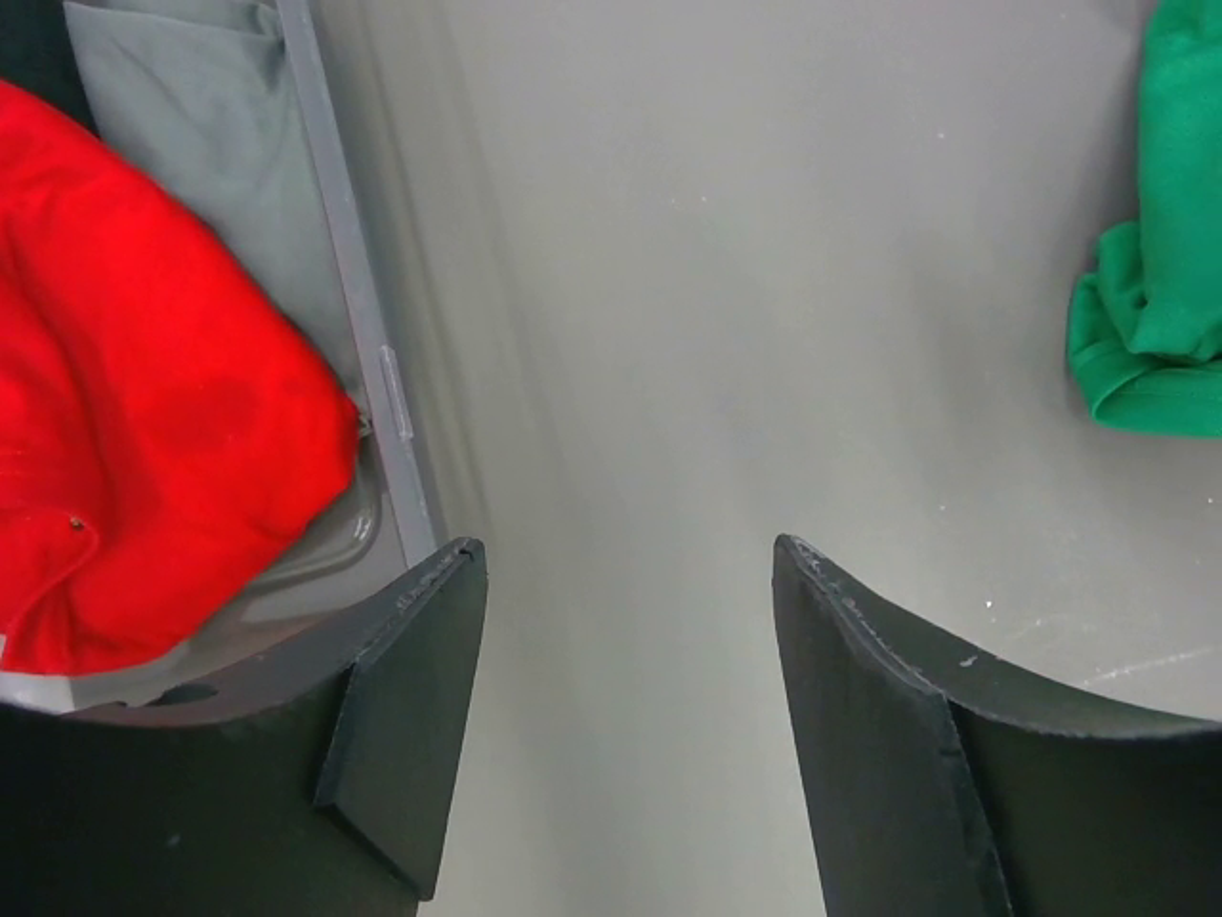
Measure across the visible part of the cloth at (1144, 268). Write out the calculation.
True span ≈ 16.2 cm
Edges: (1144, 60), (1144, 432)
Span in the image = 432 − 60 = 372 px
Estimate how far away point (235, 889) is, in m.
0.06
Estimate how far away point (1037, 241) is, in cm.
32.9
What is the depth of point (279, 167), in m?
0.34
